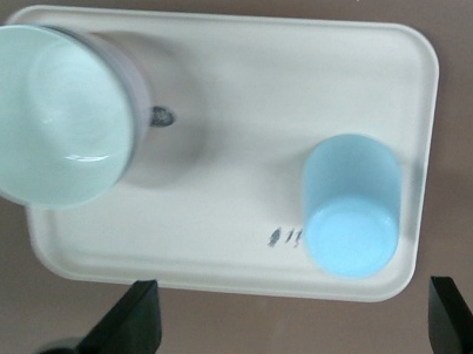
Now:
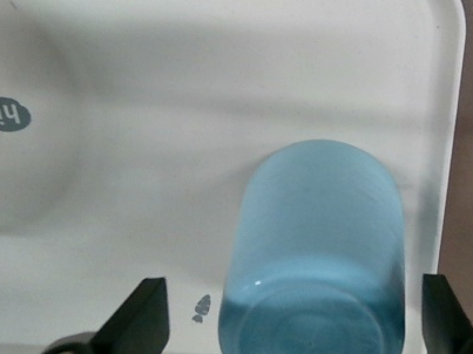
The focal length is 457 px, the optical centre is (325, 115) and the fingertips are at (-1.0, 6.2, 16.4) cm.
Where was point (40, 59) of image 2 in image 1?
[183, 84]
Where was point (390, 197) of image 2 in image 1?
[392, 168]
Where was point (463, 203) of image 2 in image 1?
[439, 174]
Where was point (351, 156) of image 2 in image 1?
[369, 143]
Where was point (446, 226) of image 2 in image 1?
[428, 187]
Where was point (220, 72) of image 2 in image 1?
[291, 94]
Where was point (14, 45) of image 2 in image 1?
[168, 76]
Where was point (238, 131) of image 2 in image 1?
[301, 129]
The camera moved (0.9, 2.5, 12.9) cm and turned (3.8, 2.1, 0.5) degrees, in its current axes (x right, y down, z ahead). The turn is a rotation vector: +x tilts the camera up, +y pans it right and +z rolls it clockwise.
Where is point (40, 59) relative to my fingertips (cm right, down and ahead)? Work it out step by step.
Match in image 1: (183, 84)
Lens distortion: small
Without the rotation = (183, 84) rotated by (-3.8, -2.1, -0.5) degrees = (165, 115)
Disparity in x = 165 - 40 = 125 px
Pixels from centre = 165 - 325 = -160 px
Depth = (focal length * move right - pixels from centre * move ahead) / disparity = (457 * 0.9 - (-160) * 12.9) / 125 = (411.3 - (-2064)) / 125 = 2475.3 / 125 = 19.8 cm
Right of the camera: about -12.5 cm
Down from the camera: about -2.5 cm
Offset = (right, down, depth) - fingertips = (-12.5, -2.5, 19.8) - (-1.0, 6.2, 16.4) = (-11.5, -8.7, 3.4) cm
If I closed now, would that point be between the fingertips? no
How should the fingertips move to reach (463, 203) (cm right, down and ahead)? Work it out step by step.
Match in image 1: (439, 174)
Lens distortion: small
Without the rotation = (439, 174) rotated by (-3.8, -2.1, -0.5) degrees = (423, 204)
Disparity in x = 423 - 463 = -40 px
Pixels from centre = 423 - 325 = 98 px
Depth = (focal length * move right - pixels from centre * move ahead) / disparity = (457 * 0.9 - 98 * 12.9) / (-40) = (411.3 - 1264.2) / (-40) = -852.9 / (-40) = 21.3 cm
Right of the camera = (x - centre x) * depth / focal length = (463 - 325) * 21.3 / 457 = 6.4 cm
Down from the camera = (y - centre y) * depth / focal length = (203 - 115) * 21.3 / 457 = 4.1 cm
Offset = (right, down, depth) - fingertips = (6.4, 4.1, 21.3) - (-1.0, 6.2, 16.4) = (7.4, -2.1, 4.9) cm
If I closed now, would that point be between the fingertips? no
